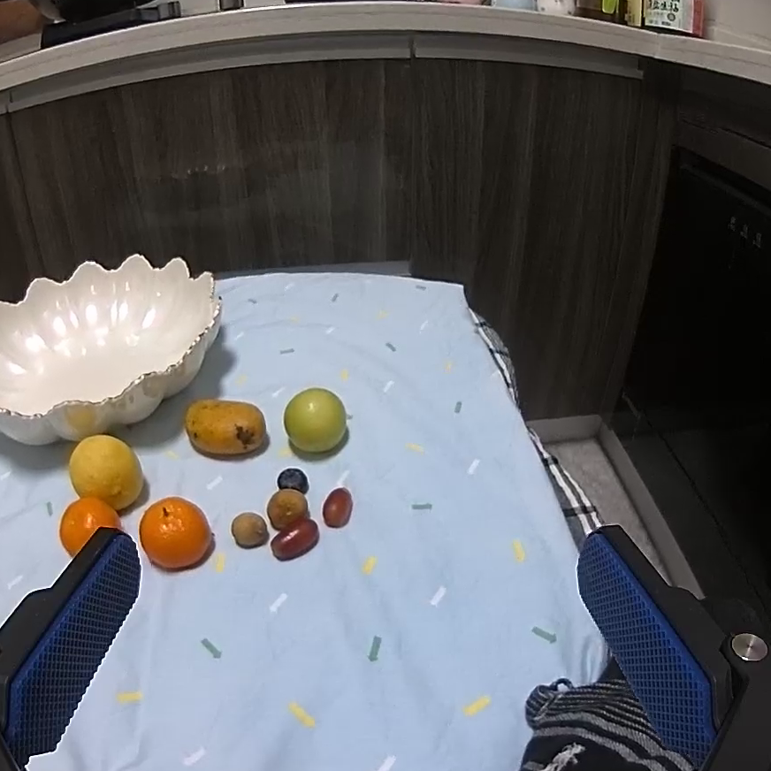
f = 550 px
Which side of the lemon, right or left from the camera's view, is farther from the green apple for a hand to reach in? left
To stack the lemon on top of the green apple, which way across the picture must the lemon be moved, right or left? right
